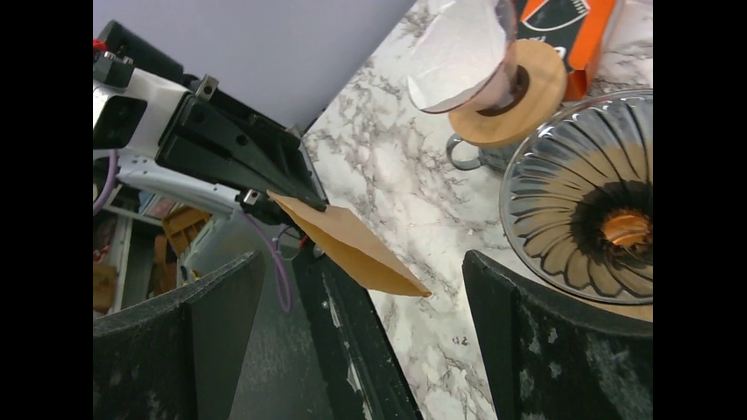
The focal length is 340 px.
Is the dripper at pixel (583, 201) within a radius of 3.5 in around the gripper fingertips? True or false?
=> false
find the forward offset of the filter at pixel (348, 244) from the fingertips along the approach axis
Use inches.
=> roughly 1.9 in
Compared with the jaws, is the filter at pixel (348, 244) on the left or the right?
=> left
